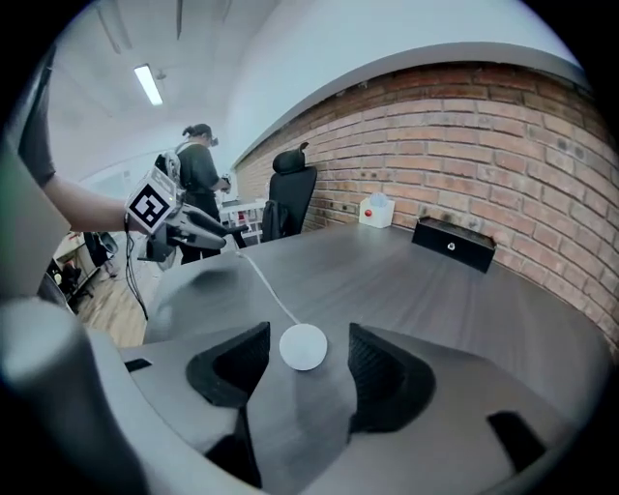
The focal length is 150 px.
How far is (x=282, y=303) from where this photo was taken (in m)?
0.218

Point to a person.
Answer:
[200,160]

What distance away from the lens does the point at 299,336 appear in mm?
154

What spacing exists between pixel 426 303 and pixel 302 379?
222 millimetres

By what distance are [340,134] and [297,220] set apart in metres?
0.551

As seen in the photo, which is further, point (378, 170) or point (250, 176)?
point (250, 176)

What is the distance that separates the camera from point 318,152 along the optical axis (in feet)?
2.805

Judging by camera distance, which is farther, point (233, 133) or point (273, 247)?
point (233, 133)

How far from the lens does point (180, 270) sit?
0.939 feet

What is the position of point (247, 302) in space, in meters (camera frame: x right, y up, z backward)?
(-0.100, -0.083, -0.216)

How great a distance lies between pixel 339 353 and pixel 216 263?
32.6 centimetres

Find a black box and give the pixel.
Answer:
[455, 243]

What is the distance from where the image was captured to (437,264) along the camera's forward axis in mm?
303

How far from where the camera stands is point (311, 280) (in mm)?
267

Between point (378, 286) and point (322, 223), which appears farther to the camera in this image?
point (322, 223)

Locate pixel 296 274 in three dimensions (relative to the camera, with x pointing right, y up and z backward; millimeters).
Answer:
(-27, -48, -286)

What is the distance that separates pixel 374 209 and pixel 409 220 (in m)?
0.163

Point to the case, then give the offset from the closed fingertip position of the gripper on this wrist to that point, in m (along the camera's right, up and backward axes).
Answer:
[305,347], offset (0.002, -0.055, -0.038)

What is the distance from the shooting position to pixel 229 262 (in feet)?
1.067

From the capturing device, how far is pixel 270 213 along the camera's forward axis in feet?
2.765
